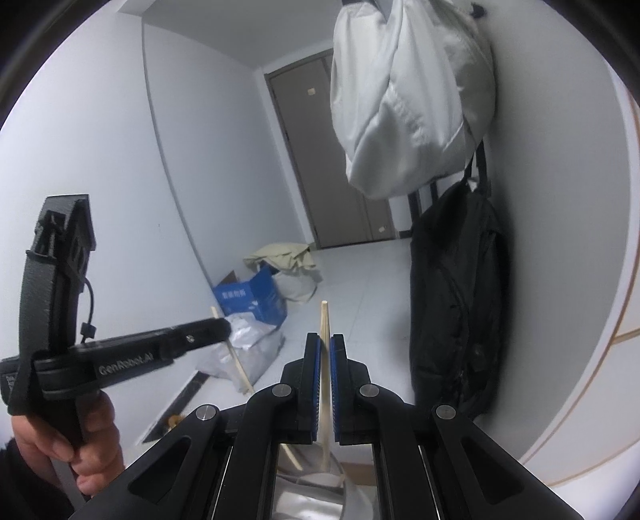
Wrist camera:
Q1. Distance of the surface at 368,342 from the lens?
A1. Roughly 1156 mm from the viewpoint.

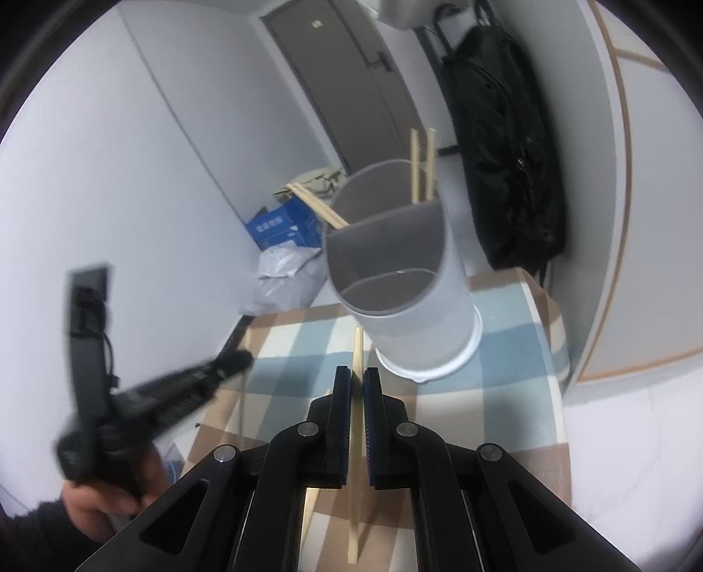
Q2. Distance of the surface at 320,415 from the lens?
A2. Roughly 91 mm from the viewpoint.

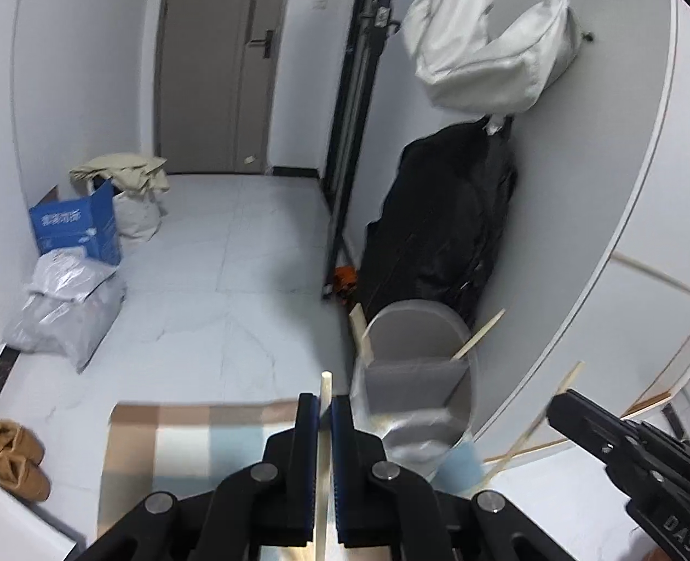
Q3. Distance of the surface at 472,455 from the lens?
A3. Roughly 357 mm from the viewpoint.

